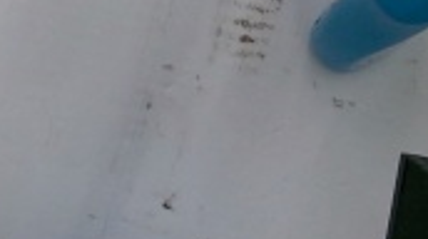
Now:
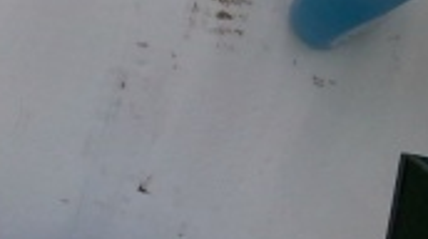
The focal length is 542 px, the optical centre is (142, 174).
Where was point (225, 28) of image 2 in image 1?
[247, 51]
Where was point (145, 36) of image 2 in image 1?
[171, 58]
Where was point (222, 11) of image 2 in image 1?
[245, 35]
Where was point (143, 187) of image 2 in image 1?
[167, 204]
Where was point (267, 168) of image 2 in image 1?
[288, 186]
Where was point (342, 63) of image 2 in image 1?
[361, 85]
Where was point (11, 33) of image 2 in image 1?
[42, 55]
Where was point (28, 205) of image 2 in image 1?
[56, 220]
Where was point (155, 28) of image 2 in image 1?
[180, 51]
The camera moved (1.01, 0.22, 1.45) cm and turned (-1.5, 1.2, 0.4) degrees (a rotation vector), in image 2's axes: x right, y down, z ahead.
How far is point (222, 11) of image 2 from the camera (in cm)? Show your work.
Same point in image 1: (245, 35)
Lens distortion: small
Without the rotation = (245, 35) rotated by (1.5, -1.2, -0.4) degrees = (233, 20)
Disparity in x = 233 - 222 = 11 px
Pixels from centre = 233 - 142 = 91 px
Depth = (focal length * move right - pixels from centre * move ahead) / disparity = (542 * 1.01 - 91 * 1.45) / 11 = (547.42 - 131.95) / 11 = 415.47 / 11 = 37.8 cm
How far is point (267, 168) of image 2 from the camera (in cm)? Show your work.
Same point in image 1: (288, 186)
Lens distortion: small
Without the rotation = (288, 186) rotated by (1.5, -1.2, -0.4) degrees = (276, 171)
Disparity in x = 276 - 267 = 9 px, too small to triangulate
Depth by eye ~ 38.4 cm
